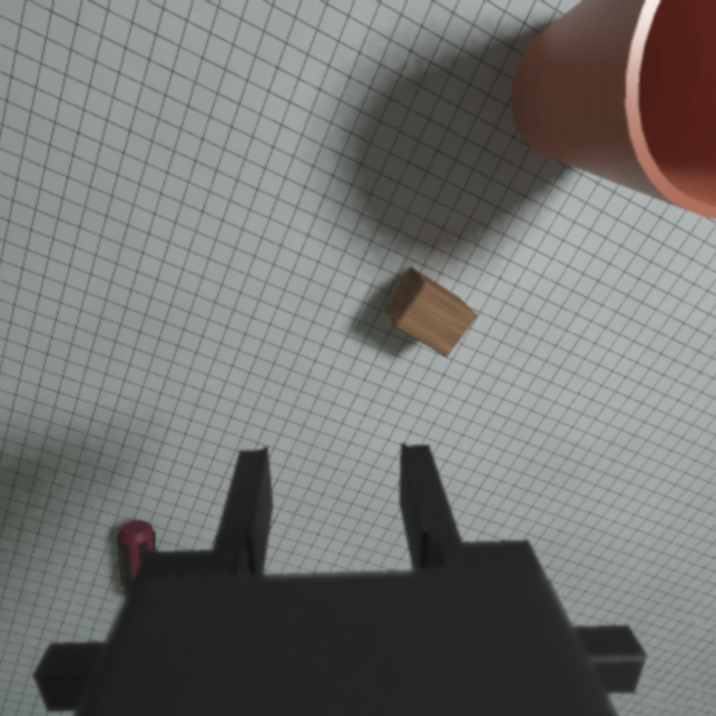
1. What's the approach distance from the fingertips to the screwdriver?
About 117 mm
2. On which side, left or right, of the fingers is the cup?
Right
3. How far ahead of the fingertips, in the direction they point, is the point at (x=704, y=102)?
About 106 mm
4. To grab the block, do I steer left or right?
Right
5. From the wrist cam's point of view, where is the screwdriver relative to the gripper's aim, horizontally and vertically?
Left 108 mm and down 131 mm
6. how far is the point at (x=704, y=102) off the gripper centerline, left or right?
Right 135 mm
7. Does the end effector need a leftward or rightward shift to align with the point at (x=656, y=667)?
Right
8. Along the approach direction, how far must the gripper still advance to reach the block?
About 112 mm
